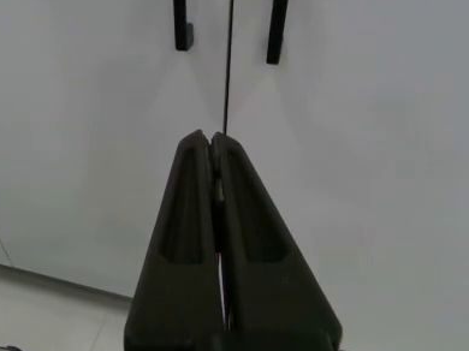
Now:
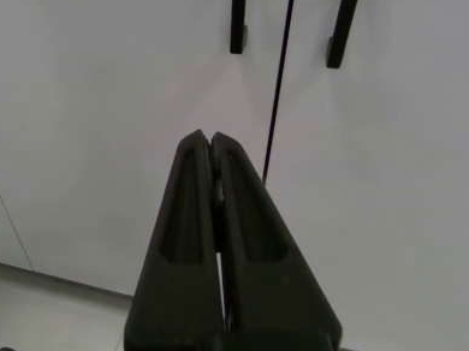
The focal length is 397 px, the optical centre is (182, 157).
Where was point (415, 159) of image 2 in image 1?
[361, 154]
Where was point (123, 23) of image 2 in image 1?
[77, 22]
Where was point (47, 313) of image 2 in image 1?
[27, 309]
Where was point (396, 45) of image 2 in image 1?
[332, 42]
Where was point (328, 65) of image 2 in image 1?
[268, 61]
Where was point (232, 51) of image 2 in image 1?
[178, 48]
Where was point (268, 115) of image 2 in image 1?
[220, 112]
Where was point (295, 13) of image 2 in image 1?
[235, 12]
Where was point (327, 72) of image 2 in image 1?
[270, 69]
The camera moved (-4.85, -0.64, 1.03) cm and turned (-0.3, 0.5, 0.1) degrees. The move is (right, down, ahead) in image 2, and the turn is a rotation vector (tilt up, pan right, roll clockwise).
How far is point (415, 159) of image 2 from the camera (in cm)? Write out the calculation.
In image 1: (361, 154)
Lens distortion: small
Corrected for the turn = (361, 154) rotated by (0.3, -0.5, -0.1) degrees = (357, 152)
Disparity in x = 357 − 415 = -58 px
Pixels from centre = 357 − 182 = 175 px
Depth = (focal length × move right − pixels from centre × move ahead) ÷ disparity = (397 × (-4.85) − 175 × 1.03) ÷ (-58) = (-1925.45 − 180.25) ÷ (-58) = -2105.7 ÷ (-58) = 36.3 cm
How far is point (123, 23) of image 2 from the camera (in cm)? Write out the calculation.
In image 1: (77, 22)
Lens distortion: small
Corrected for the turn = (77, 22) rotated by (0.3, -0.5, -0.1) degrees = (73, 20)
Disparity in x = 73 − 123 = -50 px
Pixels from centre = 73 − 182 = -109 px
Depth = (focal length × move right − pixels from centre × move ahead) ÷ disparity = (397 × (-4.85) − (-109) × 1.03) ÷ (-50) = (-1925.45 − (-112.27)) ÷ (-50) = -1813.18 ÷ (-50) = 36.3 cm
